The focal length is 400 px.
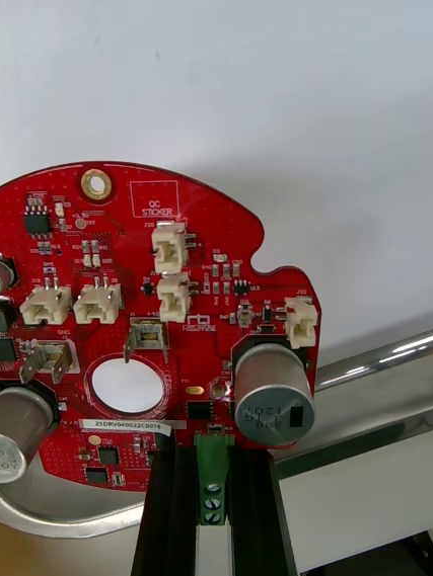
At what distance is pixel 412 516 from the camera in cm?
22.4

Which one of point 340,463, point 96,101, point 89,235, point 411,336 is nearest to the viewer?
point 89,235

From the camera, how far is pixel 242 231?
0.274 ft

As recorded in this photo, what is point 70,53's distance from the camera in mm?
118

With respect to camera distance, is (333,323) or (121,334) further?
(333,323)

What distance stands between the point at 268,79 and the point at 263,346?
90 mm

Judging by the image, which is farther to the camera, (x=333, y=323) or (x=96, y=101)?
(x=333, y=323)

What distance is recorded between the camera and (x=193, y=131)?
0.131 m

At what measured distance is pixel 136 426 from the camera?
105 millimetres

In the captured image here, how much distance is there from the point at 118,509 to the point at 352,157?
0.520 feet

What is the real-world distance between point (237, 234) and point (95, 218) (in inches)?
1.18

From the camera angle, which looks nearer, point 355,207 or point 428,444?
point 355,207

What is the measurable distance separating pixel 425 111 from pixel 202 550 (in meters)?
0.227

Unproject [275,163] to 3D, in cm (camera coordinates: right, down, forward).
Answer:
(2.1, -4.4, 13.9)

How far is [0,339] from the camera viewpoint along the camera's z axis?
9.6 centimetres

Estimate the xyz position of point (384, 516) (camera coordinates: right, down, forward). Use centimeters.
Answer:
(9.2, 12.5, 22.0)

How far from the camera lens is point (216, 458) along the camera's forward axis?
99 mm

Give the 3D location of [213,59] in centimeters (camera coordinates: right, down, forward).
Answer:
(-0.1, -7.3, 12.4)

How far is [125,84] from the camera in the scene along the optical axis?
0.405ft

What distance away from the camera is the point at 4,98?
12.1 cm

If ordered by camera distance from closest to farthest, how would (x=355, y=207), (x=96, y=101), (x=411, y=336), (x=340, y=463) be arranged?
(x=96, y=101) < (x=355, y=207) < (x=411, y=336) < (x=340, y=463)

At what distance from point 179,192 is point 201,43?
0.071 metres

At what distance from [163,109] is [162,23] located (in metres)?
0.025
